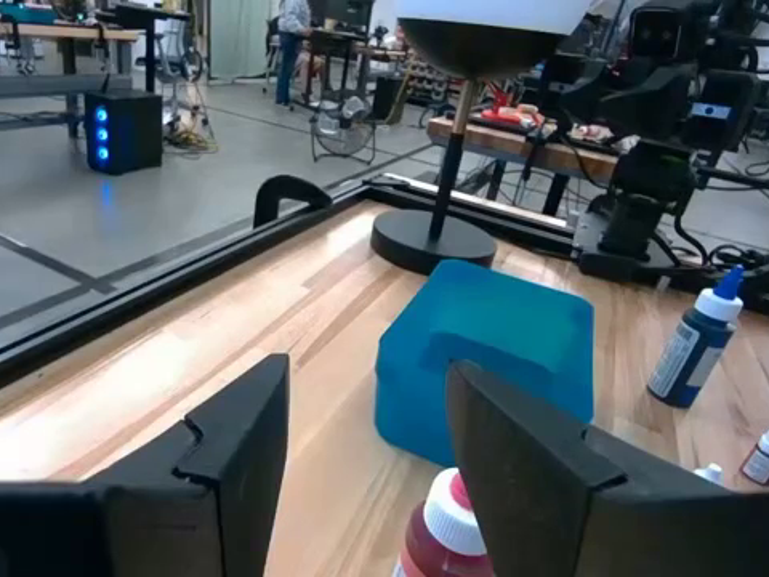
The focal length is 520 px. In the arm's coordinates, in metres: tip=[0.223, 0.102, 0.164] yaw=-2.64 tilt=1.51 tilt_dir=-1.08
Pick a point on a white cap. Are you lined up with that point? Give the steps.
White cap: pixel (449, 518)
Where the gripper would land if lowered vertically: below the image
Offset right in the image ≈ 0.040 m
Offset up in the image ≈ 0.038 m
Image right, in the arm's axes = (cos(yaw), sin(yaw)) = (cos(-2.64), sin(-2.64)) = (-0.877, -0.481)
Image up, in the arm's axes = (-sin(yaw), cos(yaw)) = (0.481, -0.877)
Move = offset right × image right + offset up × image up = 0.040 × (-0.877, -0.481) + 0.038 × (0.481, -0.877) = (-0.017, -0.053) m
Goal = tip + move = (0.223, 0.102) + (-0.017, -0.053) = (0.206, 0.049) m
Distance to move = √((-0.017)² + (-0.053)²) = 0.056 m
Lined up (within 0.02 m)? 0.056 ≥ 0.02, so no
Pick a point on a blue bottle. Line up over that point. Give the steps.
Blue bottle: pixel (705, 329)
Where the gripper would land if lowered vertically: below the image
Offset right in the image ≈ 0.284 m
Offset up in the image ≈ 0.252 m
Image right, in the arm's axes = (cos(yaw), sin(yaw)) = (cos(-2.64), sin(-2.64)) = (-0.877, -0.481)
Image up, in the arm's axes = (-sin(yaw), cos(yaw)) = (0.481, -0.877)
Move = offset right × image right + offset up × image up = 0.284 × (-0.877, -0.481) + 0.252 × (0.481, -0.877) = (-0.128, -0.358) m
Goal = tip + move = (0.223, 0.102) + (-0.128, -0.358) = (0.095, -0.256) m
Distance to move = √((-0.128)² + (-0.358)²) = 0.380 m
Already lined up (within 0.02 m)? 0.380 ≥ 0.02, so no
